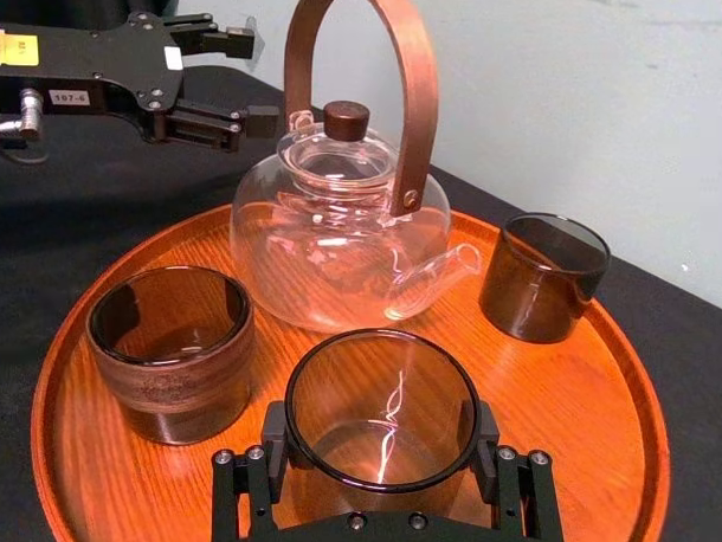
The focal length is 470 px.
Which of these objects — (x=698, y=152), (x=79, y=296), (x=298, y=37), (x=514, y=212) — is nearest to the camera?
(x=298, y=37)

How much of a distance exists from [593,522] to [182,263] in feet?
0.95

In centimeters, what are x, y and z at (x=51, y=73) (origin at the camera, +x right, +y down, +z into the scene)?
(-16.0, -10.2, 24.0)

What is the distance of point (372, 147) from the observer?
0.27 metres

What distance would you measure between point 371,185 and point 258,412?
0.431 feet

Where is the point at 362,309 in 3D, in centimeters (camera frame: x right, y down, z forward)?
(0.1, 2.2, 26.2)

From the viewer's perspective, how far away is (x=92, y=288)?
11.06 inches

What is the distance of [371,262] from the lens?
250 millimetres

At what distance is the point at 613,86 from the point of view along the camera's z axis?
360mm

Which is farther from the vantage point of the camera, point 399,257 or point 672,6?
point 672,6

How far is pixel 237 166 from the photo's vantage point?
0.47 metres

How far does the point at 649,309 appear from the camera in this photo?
0.34 metres

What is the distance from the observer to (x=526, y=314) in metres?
0.29

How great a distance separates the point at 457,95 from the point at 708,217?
9.70 inches

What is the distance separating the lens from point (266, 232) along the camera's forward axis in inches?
10.17

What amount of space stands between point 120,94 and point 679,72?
366mm

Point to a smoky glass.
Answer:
(382,402)

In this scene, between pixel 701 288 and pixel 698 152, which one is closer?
pixel 698 152
